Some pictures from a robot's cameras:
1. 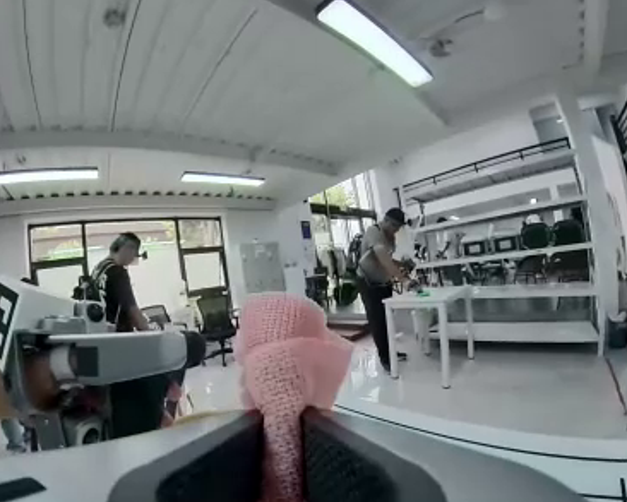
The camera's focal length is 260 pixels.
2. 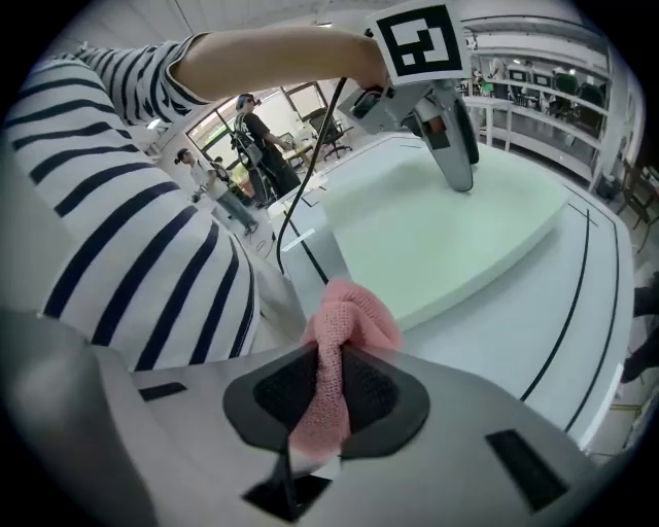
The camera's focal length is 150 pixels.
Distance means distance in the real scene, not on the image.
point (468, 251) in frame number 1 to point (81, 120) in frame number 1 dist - 14 feet
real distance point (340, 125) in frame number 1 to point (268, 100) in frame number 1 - 4 feet
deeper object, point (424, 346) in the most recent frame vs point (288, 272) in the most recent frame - point (288, 272) in the most recent frame
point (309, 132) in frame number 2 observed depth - 10 feet
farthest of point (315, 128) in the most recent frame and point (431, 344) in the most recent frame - point (315, 128) in the most recent frame
